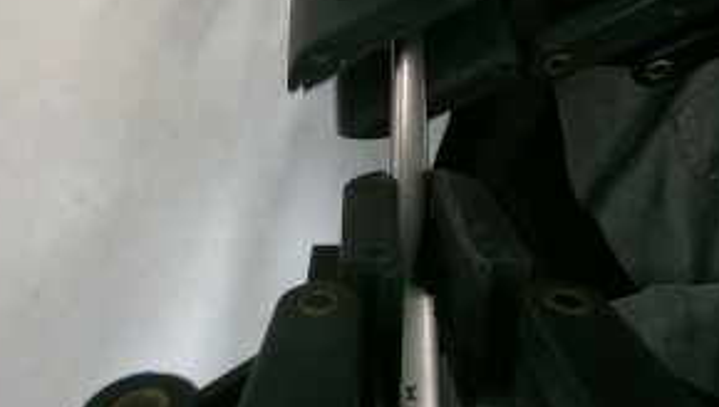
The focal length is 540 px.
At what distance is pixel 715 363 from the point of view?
0.734 feet

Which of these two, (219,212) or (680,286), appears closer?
(219,212)

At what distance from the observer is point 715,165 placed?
243 millimetres

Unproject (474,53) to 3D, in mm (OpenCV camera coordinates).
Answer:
(25, -33, 115)

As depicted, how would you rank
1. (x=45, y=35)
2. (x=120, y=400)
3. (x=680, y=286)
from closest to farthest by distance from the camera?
(x=120, y=400), (x=45, y=35), (x=680, y=286)

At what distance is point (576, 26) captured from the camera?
0.369ft

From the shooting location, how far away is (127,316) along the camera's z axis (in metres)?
0.142

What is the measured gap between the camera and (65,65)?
134mm

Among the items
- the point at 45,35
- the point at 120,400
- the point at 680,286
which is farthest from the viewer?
the point at 680,286

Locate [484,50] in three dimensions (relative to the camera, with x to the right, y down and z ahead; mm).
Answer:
(27, -33, 114)

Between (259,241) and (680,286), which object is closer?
(259,241)

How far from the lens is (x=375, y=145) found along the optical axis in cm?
16.1

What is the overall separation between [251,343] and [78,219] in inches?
2.21

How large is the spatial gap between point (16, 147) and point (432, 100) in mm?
102

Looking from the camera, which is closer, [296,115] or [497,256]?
[497,256]

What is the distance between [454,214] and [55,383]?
0.379 feet

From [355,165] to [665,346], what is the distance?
6.31 inches

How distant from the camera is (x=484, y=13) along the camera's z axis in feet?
0.385

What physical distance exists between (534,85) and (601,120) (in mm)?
39

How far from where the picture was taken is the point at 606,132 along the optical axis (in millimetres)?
248

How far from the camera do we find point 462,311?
2.86 inches

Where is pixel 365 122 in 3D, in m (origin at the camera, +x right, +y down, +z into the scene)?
(0.001, -0.017, 0.114)

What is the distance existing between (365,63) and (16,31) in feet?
0.292
